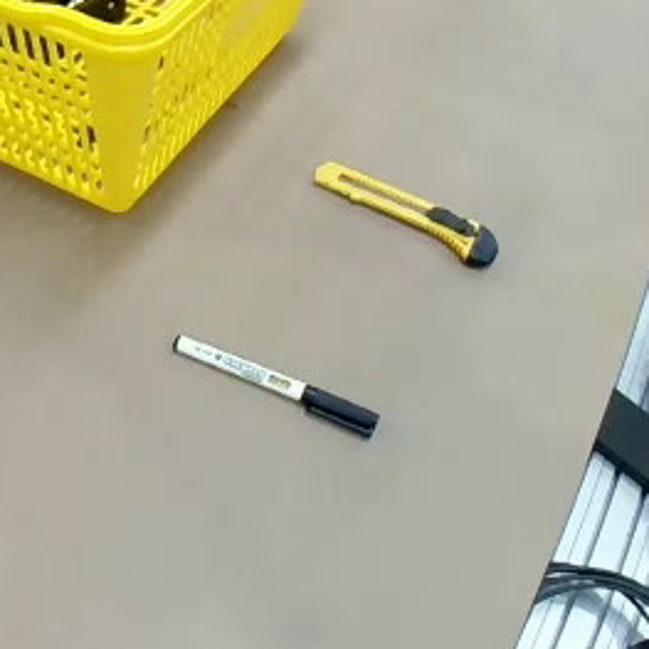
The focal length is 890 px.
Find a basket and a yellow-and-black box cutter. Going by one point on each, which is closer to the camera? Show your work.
Basket: at (30, 95), depth ~ 51.8 cm
Yellow-and-black box cutter: at (405, 210), depth ~ 62.6 cm
Compare the depths: 51.8 < 62.6
Closer: basket
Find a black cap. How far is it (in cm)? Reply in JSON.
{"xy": [341, 413], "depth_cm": 54.6}
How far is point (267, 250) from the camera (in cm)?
60.9
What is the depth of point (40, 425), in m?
0.535
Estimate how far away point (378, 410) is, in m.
0.557
